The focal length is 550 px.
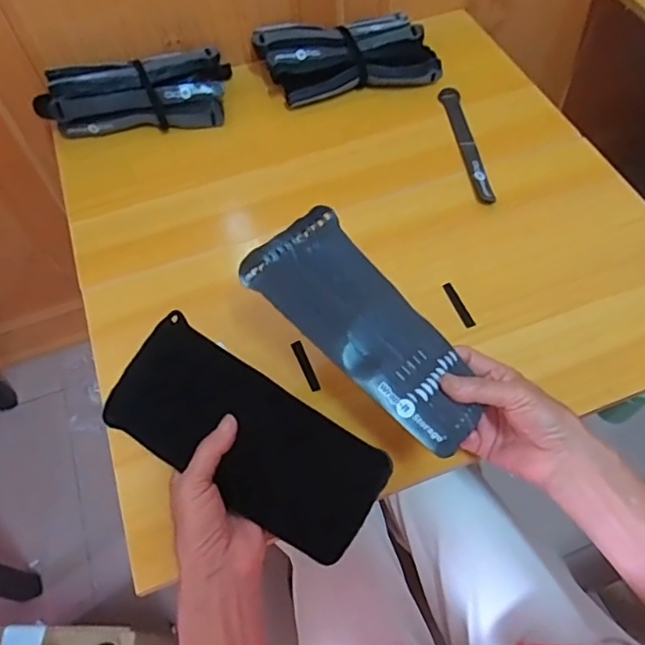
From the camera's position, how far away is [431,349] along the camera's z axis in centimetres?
42.2

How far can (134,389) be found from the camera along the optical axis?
40.6 cm

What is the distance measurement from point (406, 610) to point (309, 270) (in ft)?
1.051

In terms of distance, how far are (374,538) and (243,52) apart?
0.627m

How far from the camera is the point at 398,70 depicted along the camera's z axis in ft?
2.287

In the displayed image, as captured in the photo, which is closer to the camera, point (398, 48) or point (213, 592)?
point (213, 592)

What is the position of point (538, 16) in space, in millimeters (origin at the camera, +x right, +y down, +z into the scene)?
(333, -471, 853)

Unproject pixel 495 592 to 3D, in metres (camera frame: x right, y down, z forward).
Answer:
(0.149, 0.233, 0.478)

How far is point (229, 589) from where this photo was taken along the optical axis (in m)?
0.342

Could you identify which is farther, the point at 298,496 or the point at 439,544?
the point at 439,544

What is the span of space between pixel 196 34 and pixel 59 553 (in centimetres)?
86.2

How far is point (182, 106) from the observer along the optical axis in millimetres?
661

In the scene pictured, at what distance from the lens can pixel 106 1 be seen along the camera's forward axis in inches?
25.33

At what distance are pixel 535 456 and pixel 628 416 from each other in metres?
0.688

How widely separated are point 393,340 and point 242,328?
18.2 centimetres

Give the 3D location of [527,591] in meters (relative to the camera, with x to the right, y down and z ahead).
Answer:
(0.175, 0.230, 0.474)

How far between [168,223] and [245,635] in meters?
0.461

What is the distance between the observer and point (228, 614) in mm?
336

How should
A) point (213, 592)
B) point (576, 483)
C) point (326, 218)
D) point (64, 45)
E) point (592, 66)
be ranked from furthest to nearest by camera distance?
point (592, 66) > point (64, 45) > point (326, 218) > point (576, 483) > point (213, 592)

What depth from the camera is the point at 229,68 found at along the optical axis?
0.734 metres

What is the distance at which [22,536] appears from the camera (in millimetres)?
973

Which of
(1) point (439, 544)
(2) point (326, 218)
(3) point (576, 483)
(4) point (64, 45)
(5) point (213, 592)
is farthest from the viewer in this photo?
(4) point (64, 45)

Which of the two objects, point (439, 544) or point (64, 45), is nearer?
point (439, 544)
